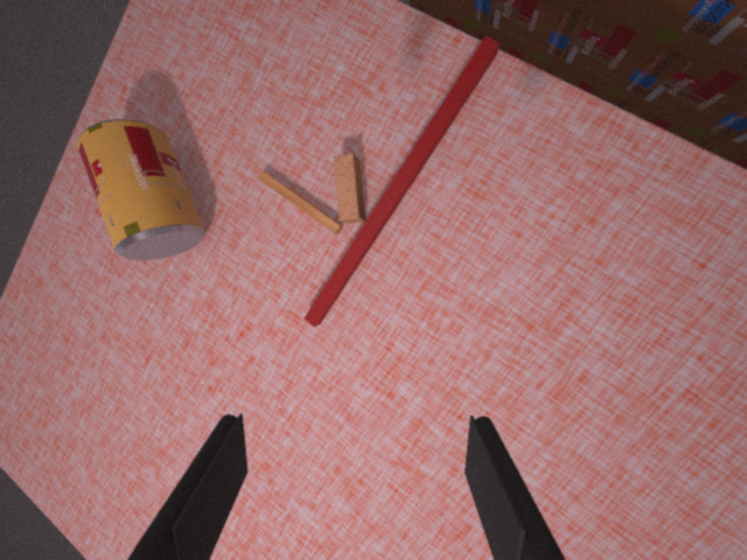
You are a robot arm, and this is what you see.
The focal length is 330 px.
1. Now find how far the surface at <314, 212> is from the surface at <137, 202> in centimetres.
~14.6cm
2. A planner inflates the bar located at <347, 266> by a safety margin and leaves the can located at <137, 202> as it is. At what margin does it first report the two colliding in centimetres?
~12.8cm
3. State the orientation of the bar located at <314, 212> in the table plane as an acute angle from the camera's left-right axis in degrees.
~35°
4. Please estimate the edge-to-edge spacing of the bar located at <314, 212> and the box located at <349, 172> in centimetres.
~0.5cm
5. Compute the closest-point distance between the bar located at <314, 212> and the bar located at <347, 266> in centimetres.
~2.0cm
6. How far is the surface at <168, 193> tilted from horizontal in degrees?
~71°
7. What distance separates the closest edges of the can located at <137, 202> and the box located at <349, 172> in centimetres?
~13.6cm
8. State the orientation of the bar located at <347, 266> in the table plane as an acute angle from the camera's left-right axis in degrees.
~56°
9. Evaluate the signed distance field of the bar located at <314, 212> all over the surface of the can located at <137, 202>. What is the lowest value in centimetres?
~6.7cm
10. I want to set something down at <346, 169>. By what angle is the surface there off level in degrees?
~0°
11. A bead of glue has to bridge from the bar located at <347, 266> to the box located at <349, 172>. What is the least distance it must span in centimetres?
~0.4cm
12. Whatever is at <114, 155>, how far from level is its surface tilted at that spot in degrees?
~25°
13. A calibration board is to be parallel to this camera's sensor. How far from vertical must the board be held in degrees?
~76°
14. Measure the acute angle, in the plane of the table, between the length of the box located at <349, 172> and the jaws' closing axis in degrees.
~84°
